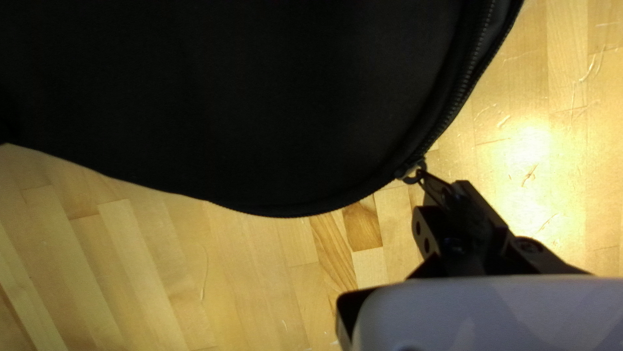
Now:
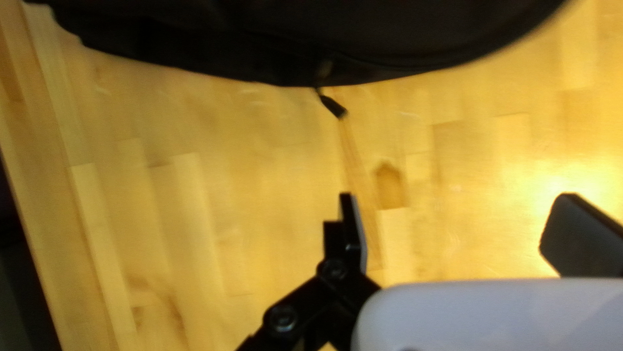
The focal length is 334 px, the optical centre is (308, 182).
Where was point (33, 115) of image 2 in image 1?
out of view
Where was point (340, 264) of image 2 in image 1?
on the gripper
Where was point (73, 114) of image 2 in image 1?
out of view
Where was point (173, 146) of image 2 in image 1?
[97, 193]
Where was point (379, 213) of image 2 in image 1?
[353, 254]
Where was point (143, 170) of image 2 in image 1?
[64, 223]
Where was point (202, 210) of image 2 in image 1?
[145, 263]
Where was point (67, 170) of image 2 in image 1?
out of view
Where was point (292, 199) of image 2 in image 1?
[251, 245]
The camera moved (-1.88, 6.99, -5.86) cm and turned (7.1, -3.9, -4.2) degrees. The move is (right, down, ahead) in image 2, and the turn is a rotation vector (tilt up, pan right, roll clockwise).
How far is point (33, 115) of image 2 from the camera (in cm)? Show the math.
Match in image 1: out of view, so can't triangulate
Estimated depth: about 35.9 cm
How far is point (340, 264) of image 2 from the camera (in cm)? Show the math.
Match in image 1: it moves with the camera, so can't triangulate
Estimated depth: about 10.4 cm
